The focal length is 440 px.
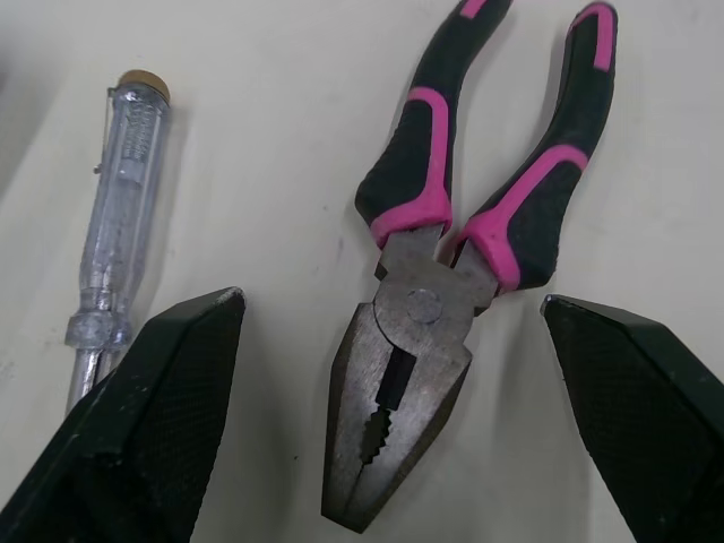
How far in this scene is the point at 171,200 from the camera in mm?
114

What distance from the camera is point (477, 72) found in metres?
0.135

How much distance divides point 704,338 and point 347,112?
11.2 centimetres

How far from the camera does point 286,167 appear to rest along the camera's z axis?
120mm

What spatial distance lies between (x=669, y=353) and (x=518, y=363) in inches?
1.56

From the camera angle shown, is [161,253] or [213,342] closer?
[213,342]

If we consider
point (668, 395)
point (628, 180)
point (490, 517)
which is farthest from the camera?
point (628, 180)

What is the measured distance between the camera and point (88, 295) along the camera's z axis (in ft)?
0.323

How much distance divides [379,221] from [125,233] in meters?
0.060

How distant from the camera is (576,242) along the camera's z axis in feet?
0.385

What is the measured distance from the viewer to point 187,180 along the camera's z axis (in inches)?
4.58

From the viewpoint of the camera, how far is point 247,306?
106mm

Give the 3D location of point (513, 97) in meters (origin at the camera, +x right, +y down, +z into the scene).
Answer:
(0.046, -0.054, 0.132)

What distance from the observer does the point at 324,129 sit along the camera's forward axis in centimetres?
12.5

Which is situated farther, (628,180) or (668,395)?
(628,180)

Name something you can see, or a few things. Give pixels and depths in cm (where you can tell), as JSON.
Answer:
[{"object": "pliers", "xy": [436, 283], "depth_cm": 9.4}, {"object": "clear-handled tester screwdriver", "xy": [119, 215]}]

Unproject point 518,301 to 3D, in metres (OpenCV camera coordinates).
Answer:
(0.039, 0.006, 0.110)

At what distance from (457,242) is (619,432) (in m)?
0.050
